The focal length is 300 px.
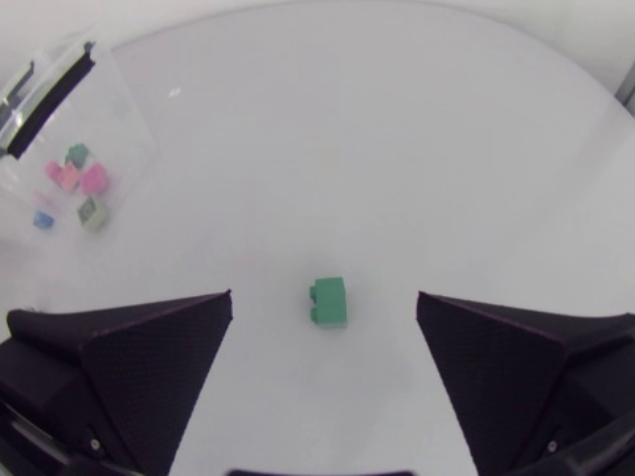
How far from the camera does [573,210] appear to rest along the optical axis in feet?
0.739

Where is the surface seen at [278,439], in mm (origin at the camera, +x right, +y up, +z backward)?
(-31, -154, -191)

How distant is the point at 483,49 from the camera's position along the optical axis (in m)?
0.337

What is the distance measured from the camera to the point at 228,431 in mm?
196

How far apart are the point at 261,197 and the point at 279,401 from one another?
177mm

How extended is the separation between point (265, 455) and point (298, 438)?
0.105ft

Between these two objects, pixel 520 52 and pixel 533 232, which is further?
pixel 520 52

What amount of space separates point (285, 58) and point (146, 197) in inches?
10.16

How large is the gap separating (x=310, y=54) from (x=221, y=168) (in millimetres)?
210

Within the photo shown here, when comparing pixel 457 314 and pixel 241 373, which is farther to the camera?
pixel 241 373

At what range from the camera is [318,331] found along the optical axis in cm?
22.2

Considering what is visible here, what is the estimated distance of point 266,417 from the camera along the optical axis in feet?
0.653

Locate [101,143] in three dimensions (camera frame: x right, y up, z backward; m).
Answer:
(-0.217, 0.091, -0.233)

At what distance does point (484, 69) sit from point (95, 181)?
19.57 inches

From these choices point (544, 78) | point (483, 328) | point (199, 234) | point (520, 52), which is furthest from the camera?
point (520, 52)

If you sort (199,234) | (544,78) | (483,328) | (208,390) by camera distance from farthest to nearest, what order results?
1. (544,78)
2. (199,234)
3. (208,390)
4. (483,328)

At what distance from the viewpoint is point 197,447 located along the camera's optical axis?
0.191m

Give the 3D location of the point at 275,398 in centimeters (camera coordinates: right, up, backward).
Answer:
(-3.2, -12.2, -20.4)

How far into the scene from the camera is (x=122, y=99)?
23.2 cm

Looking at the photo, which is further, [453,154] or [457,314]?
[453,154]

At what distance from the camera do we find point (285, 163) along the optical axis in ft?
0.938

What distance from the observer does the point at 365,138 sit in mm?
286
